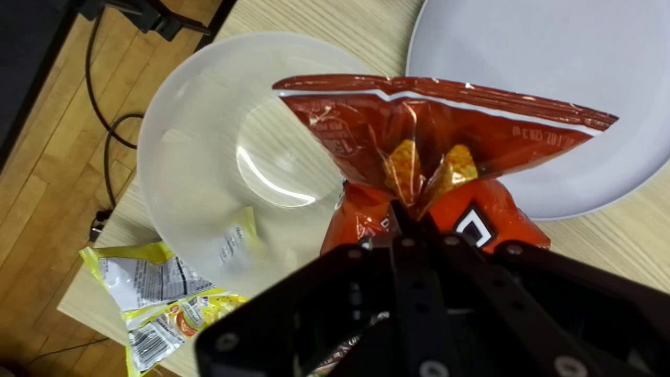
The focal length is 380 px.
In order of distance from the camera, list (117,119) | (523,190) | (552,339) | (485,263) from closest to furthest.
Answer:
1. (552,339)
2. (485,263)
3. (523,190)
4. (117,119)

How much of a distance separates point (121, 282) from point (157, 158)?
121 mm

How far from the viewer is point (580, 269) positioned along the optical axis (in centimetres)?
11.1

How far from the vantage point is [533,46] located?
331 mm

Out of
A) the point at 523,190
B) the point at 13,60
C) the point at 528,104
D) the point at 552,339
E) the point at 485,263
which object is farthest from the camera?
the point at 523,190

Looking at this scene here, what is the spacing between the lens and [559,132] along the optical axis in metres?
0.14

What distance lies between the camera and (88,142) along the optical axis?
3.556 feet

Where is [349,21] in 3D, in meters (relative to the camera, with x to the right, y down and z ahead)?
(0.010, -0.142, 0.327)

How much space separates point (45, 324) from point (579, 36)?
1.55 m

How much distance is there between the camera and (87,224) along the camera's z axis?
3.786ft

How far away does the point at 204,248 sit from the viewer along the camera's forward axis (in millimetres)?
303

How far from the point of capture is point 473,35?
1.076 ft

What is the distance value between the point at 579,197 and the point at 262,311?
371 millimetres

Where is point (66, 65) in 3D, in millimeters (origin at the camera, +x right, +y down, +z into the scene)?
(-724, -329, 1027)

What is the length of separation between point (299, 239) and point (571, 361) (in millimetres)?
314

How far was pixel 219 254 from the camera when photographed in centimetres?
31.1

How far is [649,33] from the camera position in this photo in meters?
0.33

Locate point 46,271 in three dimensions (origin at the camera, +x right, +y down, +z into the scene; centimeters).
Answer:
(-89.7, 25.7, 118.3)

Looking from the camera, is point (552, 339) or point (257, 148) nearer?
point (552, 339)

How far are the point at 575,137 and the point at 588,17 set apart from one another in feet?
0.84

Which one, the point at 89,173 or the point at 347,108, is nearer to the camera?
the point at 347,108

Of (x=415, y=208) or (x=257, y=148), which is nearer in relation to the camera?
(x=415, y=208)

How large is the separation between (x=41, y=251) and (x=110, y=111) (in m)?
0.49
